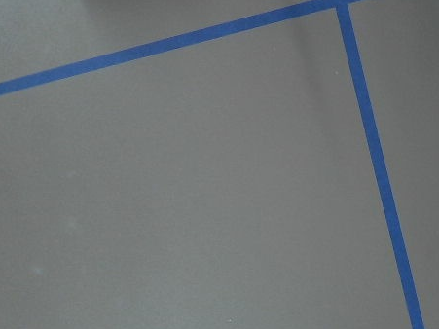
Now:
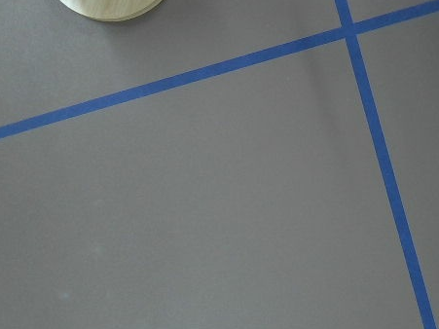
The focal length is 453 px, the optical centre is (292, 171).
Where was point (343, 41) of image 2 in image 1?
[333, 10]
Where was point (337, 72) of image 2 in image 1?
[326, 43]
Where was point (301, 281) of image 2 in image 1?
[283, 260]
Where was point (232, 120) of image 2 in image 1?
[214, 91]
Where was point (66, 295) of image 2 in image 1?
[39, 270]
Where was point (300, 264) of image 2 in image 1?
[282, 243]
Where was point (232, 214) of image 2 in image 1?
[212, 190]
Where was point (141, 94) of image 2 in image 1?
[118, 61]
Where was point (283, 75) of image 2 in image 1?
[269, 45]
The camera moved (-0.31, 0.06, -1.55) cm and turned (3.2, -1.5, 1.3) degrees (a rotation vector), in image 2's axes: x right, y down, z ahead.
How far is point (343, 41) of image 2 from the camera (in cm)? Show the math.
Match in image 1: (333, 10)
Lens distortion: small
With the camera's turn undone = (333, 10) rotated by (-3.2, 1.5, -1.3) degrees = (341, 37)
Shift in y = 37 - 41 = -4 px, too small to triangulate
Depth by eye ≈ 38.0 cm
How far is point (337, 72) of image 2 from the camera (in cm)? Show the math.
Match in image 1: (326, 43)
Lens distortion: small
With the camera's turn undone = (326, 43) rotated by (-3.2, 1.5, -1.3) degrees = (335, 69)
Shift in y = 69 - 72 = -3 px, too small to triangulate
Depth by eye ≈ 38.1 cm
